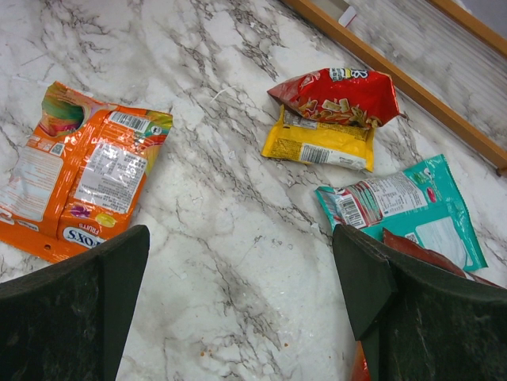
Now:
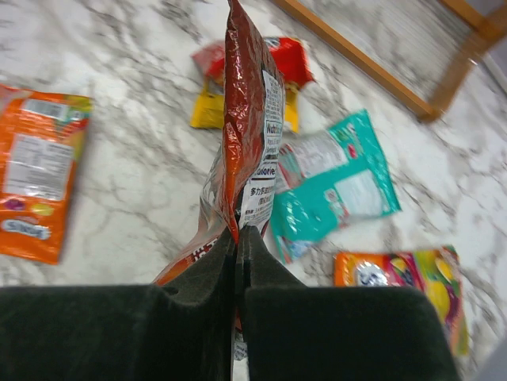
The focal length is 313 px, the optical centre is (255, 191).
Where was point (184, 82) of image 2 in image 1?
[259, 113]
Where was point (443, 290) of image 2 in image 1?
out of view
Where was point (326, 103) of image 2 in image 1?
[398, 147]
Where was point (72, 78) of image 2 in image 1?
[153, 100]
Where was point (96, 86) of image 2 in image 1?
[174, 109]
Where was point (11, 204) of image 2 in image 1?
[77, 211]
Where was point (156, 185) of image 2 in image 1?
[221, 211]
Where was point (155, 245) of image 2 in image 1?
[213, 276]
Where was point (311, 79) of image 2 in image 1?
[398, 112]
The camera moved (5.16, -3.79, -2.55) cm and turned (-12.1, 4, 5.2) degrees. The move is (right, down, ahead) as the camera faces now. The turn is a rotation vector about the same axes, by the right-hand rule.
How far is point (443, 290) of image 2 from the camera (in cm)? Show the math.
In image 1: out of view, so can't triangulate
Depth ≈ 36.5 cm
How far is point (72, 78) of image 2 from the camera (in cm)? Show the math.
In image 1: (153, 100)
Lens distortion: small
Corrected for the turn = (153, 100) rotated by (12.1, -4, -5.2) degrees = (106, 31)
Disparity in y = 31 - 78 = -47 px
Pixels from centre = 31 - 191 = -160 px
Depth = (focal length · move down - pixels from centre · move ahead) / disparity = (313 · (-3.79) - (-160) · (-2.55)) / (-47) = (-1186.27 - 408) / (-47) = -1594.27 / (-47) = 33.9 cm
